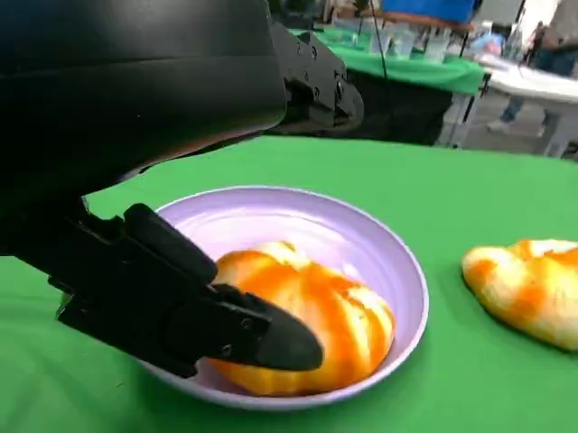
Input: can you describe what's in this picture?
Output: a black robot gripper is reaching over a light purple plate with a bread-like item on it, with a similar item nearby on a green-covered table and other tables in the background.
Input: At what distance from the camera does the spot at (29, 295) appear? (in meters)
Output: Around 0.215 m
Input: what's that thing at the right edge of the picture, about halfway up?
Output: a bread roll or something that looks like one
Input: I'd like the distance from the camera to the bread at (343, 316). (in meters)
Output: Around 0.167 m
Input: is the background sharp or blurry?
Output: a bit blurry
